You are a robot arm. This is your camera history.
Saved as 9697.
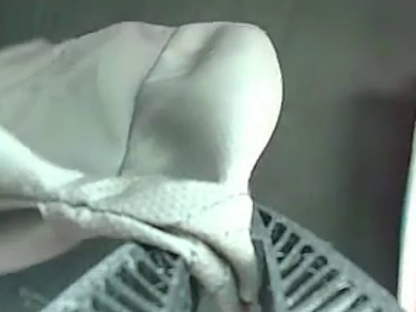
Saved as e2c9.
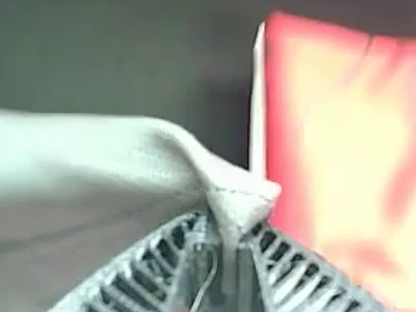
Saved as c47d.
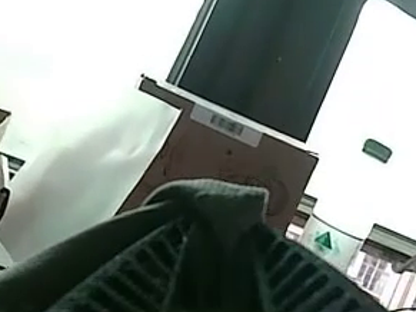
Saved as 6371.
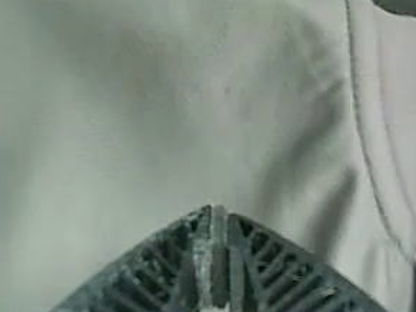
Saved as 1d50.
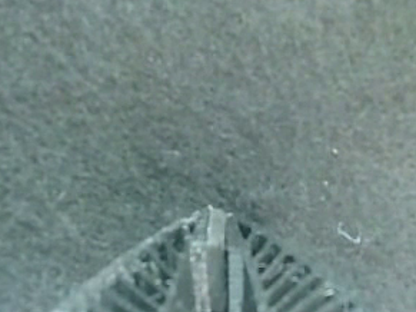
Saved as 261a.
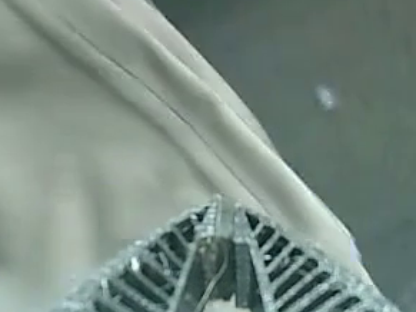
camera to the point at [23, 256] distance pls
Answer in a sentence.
The range from the camera to the point at [23, 256] is 19.1 cm.
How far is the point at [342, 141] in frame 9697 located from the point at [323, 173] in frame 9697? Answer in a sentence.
The straight-line distance between the point at [342, 141] in frame 9697 and the point at [323, 173] in frame 9697 is 1.9 cm.
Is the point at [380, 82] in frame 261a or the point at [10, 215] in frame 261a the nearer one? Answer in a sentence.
Measured from the camera, the closer of the point at [380, 82] in frame 261a and the point at [10, 215] in frame 261a is the point at [10, 215] in frame 261a.
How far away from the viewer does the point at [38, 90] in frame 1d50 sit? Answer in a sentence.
The point at [38, 90] in frame 1d50 lies at roughly 14.7 cm from the camera.
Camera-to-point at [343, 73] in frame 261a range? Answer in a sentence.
The point at [343, 73] in frame 261a lies at roughly 29.2 cm from the camera.
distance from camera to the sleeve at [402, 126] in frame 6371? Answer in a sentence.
The z-distance from the camera to the sleeve at [402, 126] in frame 6371 is 17.7 cm.
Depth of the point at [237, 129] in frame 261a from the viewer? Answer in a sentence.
The camera is separated from the point at [237, 129] in frame 261a by 19.2 cm.
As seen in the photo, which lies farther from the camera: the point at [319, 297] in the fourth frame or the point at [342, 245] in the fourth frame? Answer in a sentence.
Seen from the camera, of the point at [319, 297] in the fourth frame and the point at [342, 245] in the fourth frame the further one is the point at [342, 245] in the fourth frame.
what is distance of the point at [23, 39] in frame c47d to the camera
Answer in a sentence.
In camera coordinates, the point at [23, 39] in frame c47d has a depth of 84.8 cm.
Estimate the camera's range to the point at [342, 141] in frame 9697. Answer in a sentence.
The point at [342, 141] in frame 9697 is at a depth of 31.3 cm.
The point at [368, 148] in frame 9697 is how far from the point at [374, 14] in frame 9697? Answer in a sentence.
The distance separating the point at [374, 14] in frame 9697 and the point at [368, 148] in frame 9697 is roughly 6.9 cm.
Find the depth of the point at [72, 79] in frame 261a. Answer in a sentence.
The range from the camera to the point at [72, 79] in frame 261a is 21.3 cm.
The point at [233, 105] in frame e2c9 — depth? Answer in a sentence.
The distance from the camera to the point at [233, 105] in frame e2c9 is 36.3 cm.
